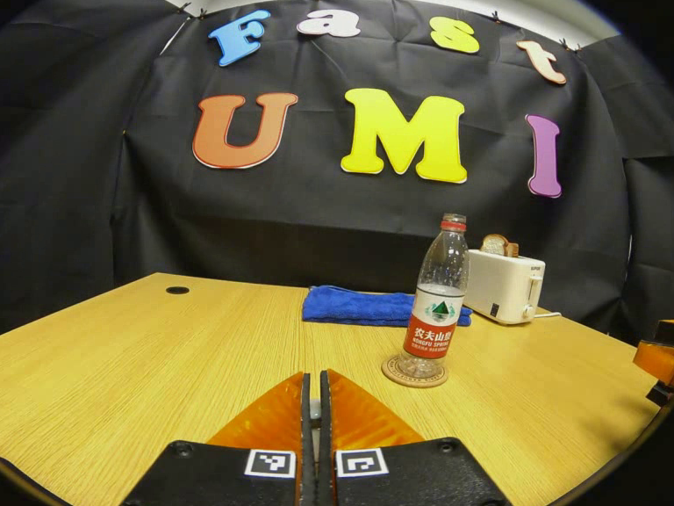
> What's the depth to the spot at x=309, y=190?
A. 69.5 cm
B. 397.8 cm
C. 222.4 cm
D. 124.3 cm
A
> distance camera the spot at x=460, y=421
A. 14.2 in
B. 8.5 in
B
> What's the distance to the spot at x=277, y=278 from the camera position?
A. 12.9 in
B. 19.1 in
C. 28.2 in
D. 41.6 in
C
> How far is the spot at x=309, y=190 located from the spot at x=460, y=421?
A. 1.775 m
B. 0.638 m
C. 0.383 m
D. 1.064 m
B
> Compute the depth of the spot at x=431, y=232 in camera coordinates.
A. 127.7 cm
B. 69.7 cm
B
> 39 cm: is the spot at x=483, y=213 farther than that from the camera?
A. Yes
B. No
A
